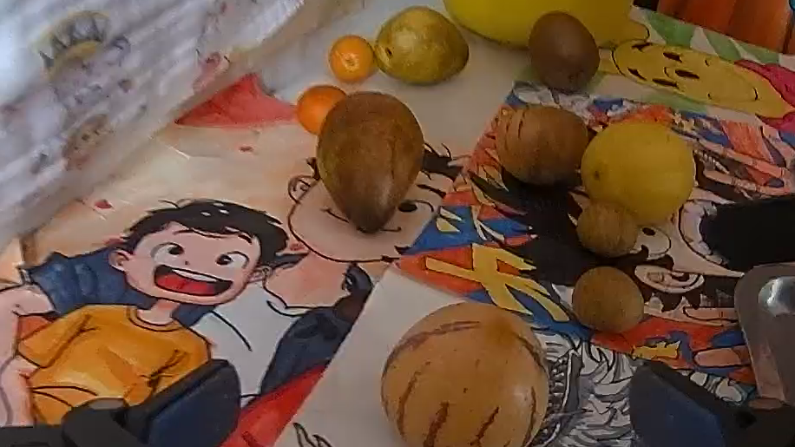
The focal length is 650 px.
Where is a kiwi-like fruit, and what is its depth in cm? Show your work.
Location: (562, 49)
Endpoints: (530, 34), (595, 73)
Size in the image = sqrt((595 - 530)^2 + (73 - 34)^2) = 76 px
Physical size: about 5.5 cm
Distance from the camera = focal length * physical size / size in the image = 650 * 5.5 / 76 = 47.0 cm
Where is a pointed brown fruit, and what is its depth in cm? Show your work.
Location: (370, 160)
Endpoints: (327, 190), (417, 122)
Size in the image = sqrt((417 - 327)^2 + (190 - 122)^2) = 113 px
Physical size: about 5.4 cm
Distance from the camera = focal length * physical size / size in the image = 650 * 5.4 / 113 = 31.1 cm
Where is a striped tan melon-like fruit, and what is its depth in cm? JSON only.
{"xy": [466, 380], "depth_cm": 17.5}
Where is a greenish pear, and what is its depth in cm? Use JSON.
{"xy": [419, 44], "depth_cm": 42.4}
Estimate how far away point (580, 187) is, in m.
0.352
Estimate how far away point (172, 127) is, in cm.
33.4
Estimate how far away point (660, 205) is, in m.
0.307
